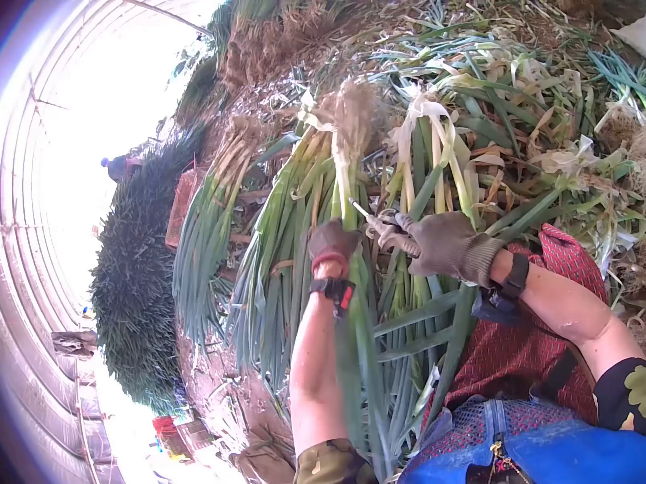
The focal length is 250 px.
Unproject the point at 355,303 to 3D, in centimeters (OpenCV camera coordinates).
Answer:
(6.2, 12.1, 47.7)

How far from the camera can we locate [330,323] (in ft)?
1.22

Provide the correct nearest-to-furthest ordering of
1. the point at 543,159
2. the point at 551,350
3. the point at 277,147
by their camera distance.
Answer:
the point at 551,350, the point at 543,159, the point at 277,147

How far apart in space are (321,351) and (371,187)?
0.45 m

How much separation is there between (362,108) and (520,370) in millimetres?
743

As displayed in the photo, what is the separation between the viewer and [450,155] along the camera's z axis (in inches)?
19.73

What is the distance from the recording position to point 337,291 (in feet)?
1.31

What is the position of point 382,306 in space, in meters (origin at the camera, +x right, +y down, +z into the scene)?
(0.136, 0.148, 0.548)

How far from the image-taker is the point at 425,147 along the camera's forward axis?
22.66 inches

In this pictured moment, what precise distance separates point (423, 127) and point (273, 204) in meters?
0.45

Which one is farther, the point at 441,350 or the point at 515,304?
the point at 441,350

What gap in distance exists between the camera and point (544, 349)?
247 millimetres

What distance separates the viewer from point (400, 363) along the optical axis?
0.50 m

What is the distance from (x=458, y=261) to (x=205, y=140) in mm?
2580

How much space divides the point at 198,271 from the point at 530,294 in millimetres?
1098

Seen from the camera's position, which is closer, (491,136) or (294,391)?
(294,391)

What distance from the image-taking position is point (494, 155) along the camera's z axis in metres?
0.47

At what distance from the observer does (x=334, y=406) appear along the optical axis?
284 millimetres

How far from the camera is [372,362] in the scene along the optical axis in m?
0.47

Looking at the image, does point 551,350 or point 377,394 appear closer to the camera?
point 551,350

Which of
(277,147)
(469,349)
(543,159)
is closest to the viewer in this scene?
(469,349)

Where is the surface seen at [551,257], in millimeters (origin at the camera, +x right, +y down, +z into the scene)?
(354, 23, 267)

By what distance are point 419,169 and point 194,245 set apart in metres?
0.92
